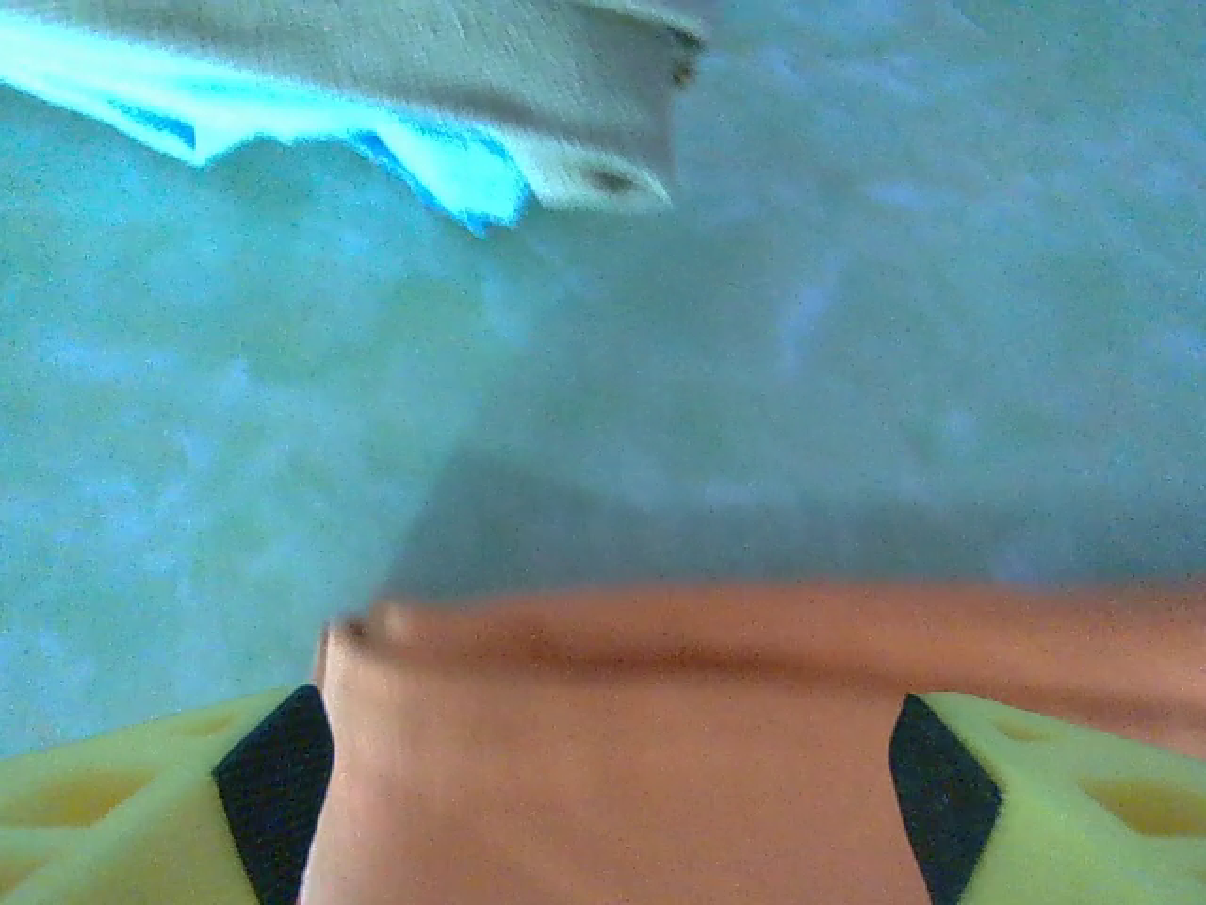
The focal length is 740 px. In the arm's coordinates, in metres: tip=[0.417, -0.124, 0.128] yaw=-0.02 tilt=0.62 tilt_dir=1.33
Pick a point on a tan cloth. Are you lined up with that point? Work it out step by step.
Tan cloth: pixel (654, 745)
Where the gripper would land if it went straight down: (554, 600)
Offset right in the picture ≈ 0.026 m
Offset up in the picture ≈ -0.037 m
Picture right, in the arm's axes = (cos(yaw), sin(yaw)) = (cos(-0.02), sin(-0.02)) = (1.000, -0.020)
Picture up, in the arm's axes = (-sin(yaw), cos(yaw)) = (0.020, 1.000)
Move = offset right · picture right + offset up · picture up = 0.026 · (1.000, -0.020) + (-0.037) · (0.020, 1.000) = (0.025, -0.038) m
Goal = tip + move = (0.417, -0.124) + (0.025, -0.038) = (0.442, -0.162) m
Distance to move = √(0.025² + (-0.038)²) = 0.045 m
Lined up (within 0.02 m)? 0.045 ≥ 0.02, so no
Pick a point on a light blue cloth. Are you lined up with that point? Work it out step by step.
Light blue cloth: pixel (185, 108)
Where the gripper would land if it went straight down: (554, 600)
Offset right in the picture ≈ -0.082 m
Offset up in the picture ≈ 0.105 m
Picture right, in the arm's axes = (cos(yaw), sin(yaw)) = (cos(-0.02), sin(-0.02)) = (1.000, -0.020)
Picture up, in the arm's axes = (-sin(yaw), cos(yaw)) = (0.020, 1.000)
Move = offset right · picture right + offset up · picture up = -0.082 · (1.000, -0.020) + 0.105 · (0.020, 1.000) = (-0.080, 0.107) m
Goal = tip + move = (0.417, -0.124) + (-0.080, 0.107) = (0.337, -0.017) m
Distance to move = √((-0.080)² + 0.107²) = 0.134 m
Lined up (within 0.02 m)? 0.134 ≥ 0.02, so no
